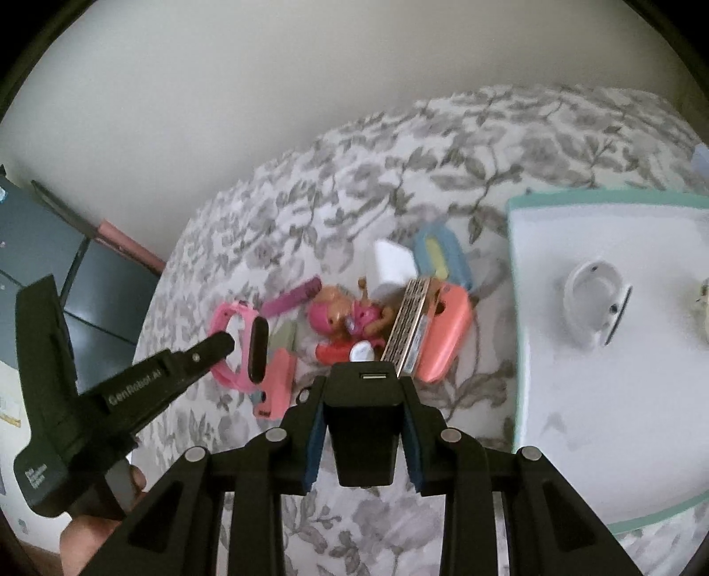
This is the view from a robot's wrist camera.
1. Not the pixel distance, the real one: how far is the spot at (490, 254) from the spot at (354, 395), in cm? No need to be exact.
Around 16 centimetres, point to point.
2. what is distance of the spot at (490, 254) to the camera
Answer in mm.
Close to 199 millimetres.
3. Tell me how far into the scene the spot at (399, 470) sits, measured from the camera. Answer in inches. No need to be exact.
Estimated at 7 inches.
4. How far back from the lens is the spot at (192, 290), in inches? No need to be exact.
Somewhere near 19 inches.
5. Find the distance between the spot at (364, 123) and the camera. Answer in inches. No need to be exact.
15 inches, roughly.
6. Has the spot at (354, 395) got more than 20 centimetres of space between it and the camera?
no
